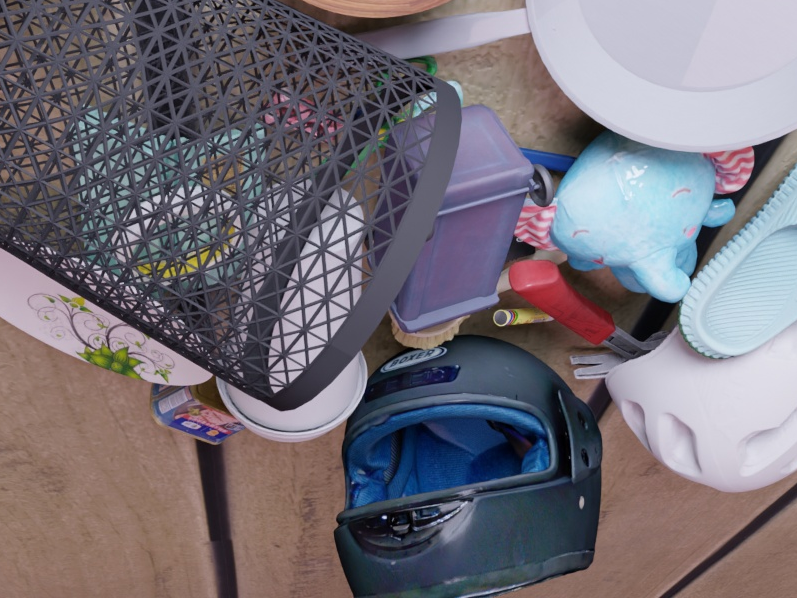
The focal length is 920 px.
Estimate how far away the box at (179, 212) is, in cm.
68.9
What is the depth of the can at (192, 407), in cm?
92.5
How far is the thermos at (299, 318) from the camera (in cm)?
75.4
